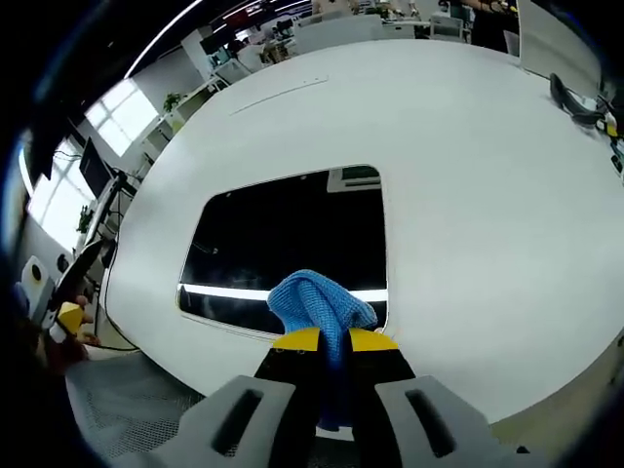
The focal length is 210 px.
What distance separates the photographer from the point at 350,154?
0.217m

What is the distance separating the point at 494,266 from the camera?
0.120m

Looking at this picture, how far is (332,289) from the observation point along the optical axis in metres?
0.108

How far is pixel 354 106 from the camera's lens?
0.891 ft

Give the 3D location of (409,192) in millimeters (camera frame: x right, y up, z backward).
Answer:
(79, 41, -172)

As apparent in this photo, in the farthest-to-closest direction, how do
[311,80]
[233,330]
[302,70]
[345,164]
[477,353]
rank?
[302,70], [311,80], [345,164], [233,330], [477,353]

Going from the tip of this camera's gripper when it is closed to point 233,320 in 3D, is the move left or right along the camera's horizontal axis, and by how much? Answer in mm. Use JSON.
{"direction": "left", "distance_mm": 91}

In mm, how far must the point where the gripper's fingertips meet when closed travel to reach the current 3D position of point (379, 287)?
37

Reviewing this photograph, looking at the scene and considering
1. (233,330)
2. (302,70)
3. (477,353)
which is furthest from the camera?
(302,70)

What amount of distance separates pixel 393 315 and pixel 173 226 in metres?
0.334

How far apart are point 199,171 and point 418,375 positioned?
1.424 ft

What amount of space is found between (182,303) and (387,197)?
0.809 feet

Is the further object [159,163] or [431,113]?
[159,163]

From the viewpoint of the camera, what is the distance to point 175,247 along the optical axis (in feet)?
0.798

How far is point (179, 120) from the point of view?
8.610ft

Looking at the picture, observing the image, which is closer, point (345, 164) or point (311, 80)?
point (345, 164)

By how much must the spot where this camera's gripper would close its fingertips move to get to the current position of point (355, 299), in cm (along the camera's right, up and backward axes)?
(0.6, 2.2, 2.1)

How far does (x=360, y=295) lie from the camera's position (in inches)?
5.49

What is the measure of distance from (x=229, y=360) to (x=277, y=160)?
0.238 m

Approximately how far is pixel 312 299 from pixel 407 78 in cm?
43.7

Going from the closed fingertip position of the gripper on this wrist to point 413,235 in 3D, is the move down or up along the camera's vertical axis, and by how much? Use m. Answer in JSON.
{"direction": "up", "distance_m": 0.057}

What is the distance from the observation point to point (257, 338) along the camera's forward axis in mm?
149

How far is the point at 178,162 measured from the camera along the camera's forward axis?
0.410 m

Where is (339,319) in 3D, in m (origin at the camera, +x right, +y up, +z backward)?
(0.009, -0.044, -0.104)

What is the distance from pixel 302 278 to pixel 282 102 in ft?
1.325

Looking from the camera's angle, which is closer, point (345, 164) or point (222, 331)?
point (222, 331)

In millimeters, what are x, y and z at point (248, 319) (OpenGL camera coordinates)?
(-64, -70, -157)
